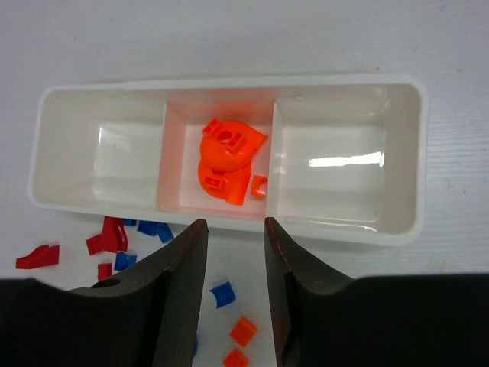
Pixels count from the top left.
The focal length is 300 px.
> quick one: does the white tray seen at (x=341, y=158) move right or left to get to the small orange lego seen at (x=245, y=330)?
left
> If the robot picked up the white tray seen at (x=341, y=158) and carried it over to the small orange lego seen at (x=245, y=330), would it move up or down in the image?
down
